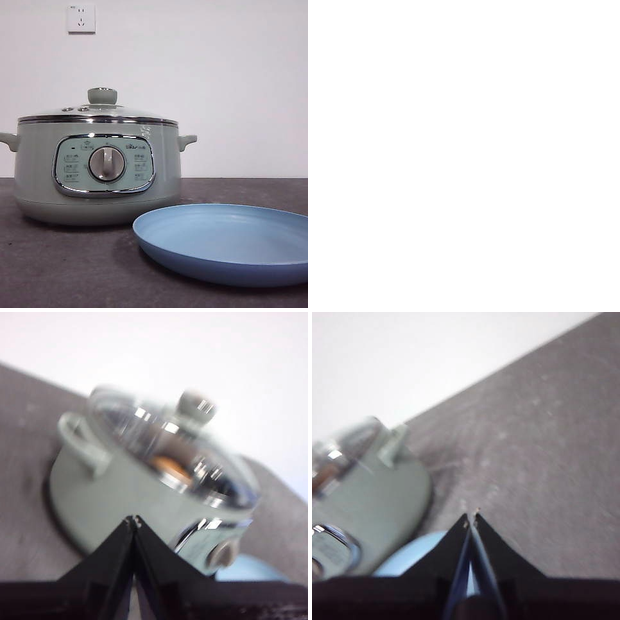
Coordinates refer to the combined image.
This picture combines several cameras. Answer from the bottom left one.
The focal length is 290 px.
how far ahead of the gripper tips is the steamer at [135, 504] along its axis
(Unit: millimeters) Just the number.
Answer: 124
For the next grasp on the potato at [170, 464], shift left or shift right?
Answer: right
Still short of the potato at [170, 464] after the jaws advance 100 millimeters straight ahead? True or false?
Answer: True.
